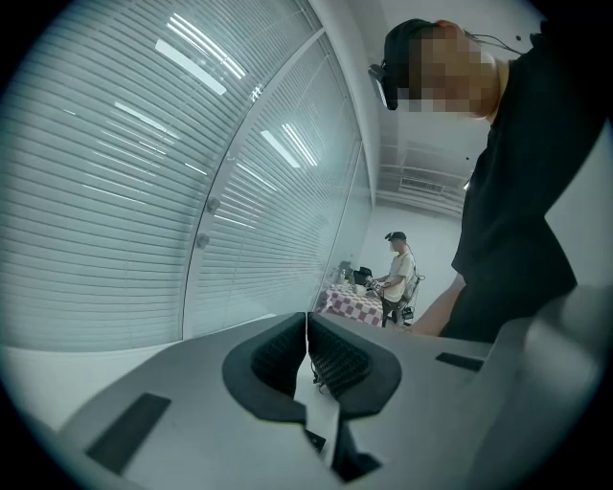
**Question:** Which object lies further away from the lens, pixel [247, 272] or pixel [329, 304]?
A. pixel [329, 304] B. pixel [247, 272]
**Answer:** A

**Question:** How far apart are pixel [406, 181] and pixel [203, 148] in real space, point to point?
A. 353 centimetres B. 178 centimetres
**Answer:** A

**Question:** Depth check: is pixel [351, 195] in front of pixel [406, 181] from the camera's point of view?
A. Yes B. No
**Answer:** A

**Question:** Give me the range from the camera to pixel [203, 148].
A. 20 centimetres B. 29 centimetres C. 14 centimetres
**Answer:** B

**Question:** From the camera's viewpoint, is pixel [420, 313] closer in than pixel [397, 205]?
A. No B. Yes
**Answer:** B

